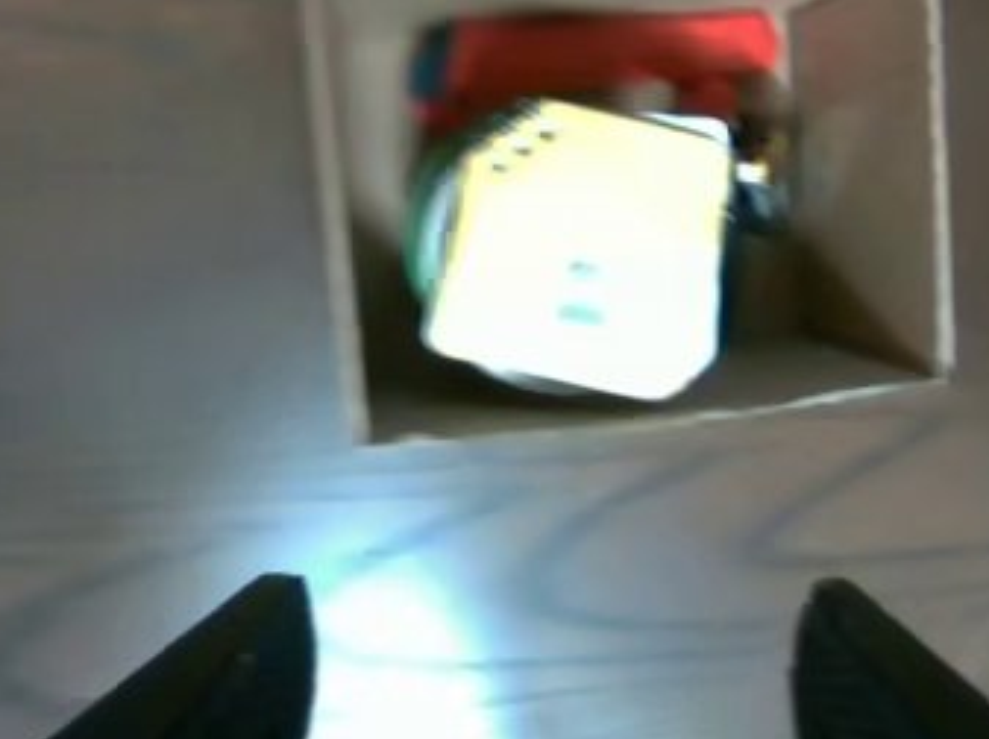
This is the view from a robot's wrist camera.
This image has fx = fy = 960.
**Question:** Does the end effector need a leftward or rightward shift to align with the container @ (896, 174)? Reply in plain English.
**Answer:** Aligning the TCP with the container @ (896, 174) requires a shift to the right.

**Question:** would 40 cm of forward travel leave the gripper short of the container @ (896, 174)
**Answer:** No

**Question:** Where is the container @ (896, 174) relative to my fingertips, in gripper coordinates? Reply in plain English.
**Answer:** The hand-frame displacement from the fingertips to the container @ (896, 174) is 11.6 cm right, 3.3 cm down and 23.3 cm forward.

